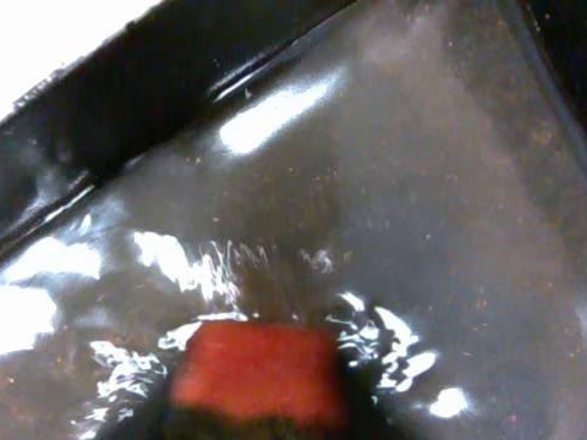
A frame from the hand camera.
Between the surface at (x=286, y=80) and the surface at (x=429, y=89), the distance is 33 mm.
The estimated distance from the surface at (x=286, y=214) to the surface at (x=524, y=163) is 57 mm.
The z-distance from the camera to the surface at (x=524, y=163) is 97 mm.
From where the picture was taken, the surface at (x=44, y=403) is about 98 mm away.
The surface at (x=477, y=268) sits 101 mm from the camera.
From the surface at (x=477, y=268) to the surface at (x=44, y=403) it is 116 mm.
